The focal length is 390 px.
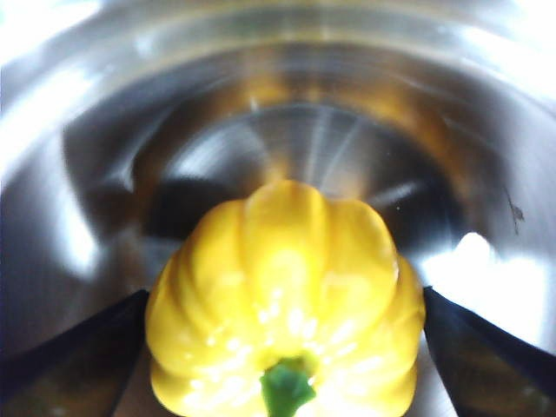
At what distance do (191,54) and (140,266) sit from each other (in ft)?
0.253

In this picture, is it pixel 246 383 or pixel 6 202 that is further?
pixel 6 202

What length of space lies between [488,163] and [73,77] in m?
0.142

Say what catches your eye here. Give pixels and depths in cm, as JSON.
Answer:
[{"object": "yellow pumpkin", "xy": [287, 261], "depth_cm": 8.7}]

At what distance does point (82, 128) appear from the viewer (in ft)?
0.415

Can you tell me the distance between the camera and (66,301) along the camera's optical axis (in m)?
0.127

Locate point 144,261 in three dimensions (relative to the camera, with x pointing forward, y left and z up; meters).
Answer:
(0.146, 0.052, -0.020)

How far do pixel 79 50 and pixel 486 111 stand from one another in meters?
0.132

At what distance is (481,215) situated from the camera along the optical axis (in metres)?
0.146

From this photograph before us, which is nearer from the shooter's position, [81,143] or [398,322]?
[398,322]

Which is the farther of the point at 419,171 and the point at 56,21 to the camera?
the point at 419,171

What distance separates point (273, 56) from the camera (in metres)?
0.127

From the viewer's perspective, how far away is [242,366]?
9.1 cm

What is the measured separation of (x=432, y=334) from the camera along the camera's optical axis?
113 mm

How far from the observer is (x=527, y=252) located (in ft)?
0.458

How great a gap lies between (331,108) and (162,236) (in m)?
0.076

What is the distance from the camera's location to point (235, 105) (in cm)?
13.2

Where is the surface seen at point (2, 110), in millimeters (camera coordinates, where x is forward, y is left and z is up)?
(114, 82, 28)
